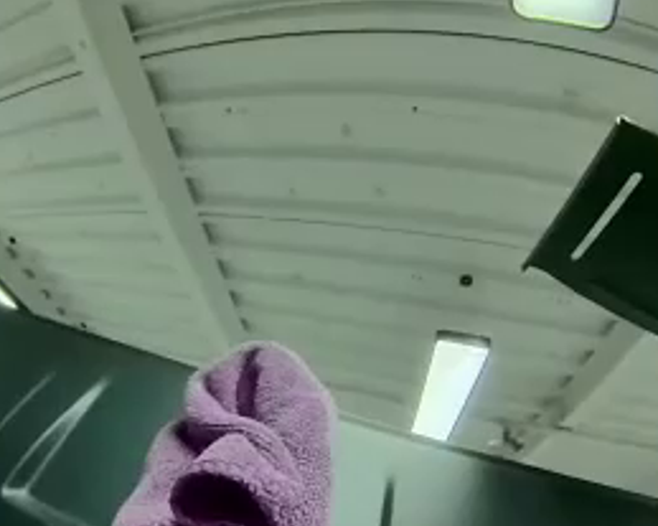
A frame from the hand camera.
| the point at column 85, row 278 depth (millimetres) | 2467 |
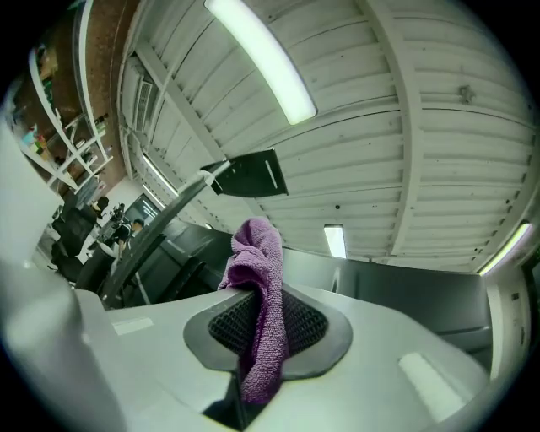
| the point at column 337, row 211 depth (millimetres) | 1554 |
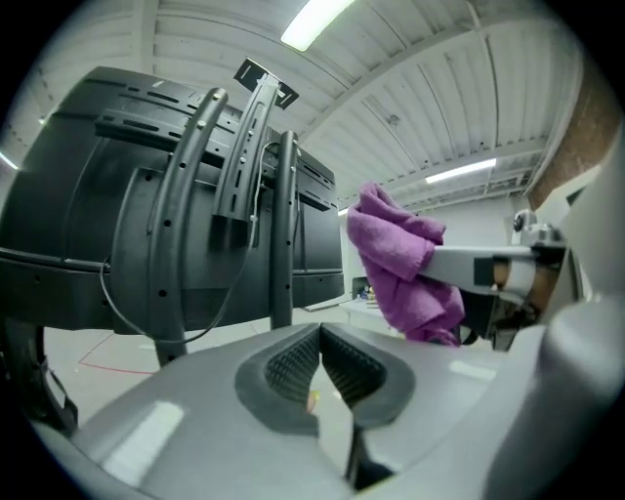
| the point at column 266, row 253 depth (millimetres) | 370 |
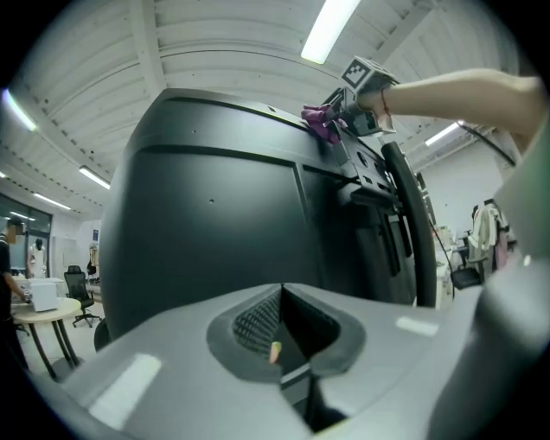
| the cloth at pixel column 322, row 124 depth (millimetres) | 287 |
